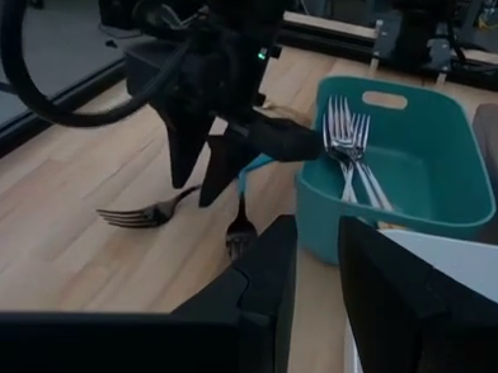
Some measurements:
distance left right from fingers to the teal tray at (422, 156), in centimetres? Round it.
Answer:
14 centimetres to the right.
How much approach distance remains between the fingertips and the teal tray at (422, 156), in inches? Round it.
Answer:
Still 13 inches.
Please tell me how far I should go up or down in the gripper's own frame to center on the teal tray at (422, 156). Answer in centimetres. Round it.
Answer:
Move the gripper 9 centimetres down.
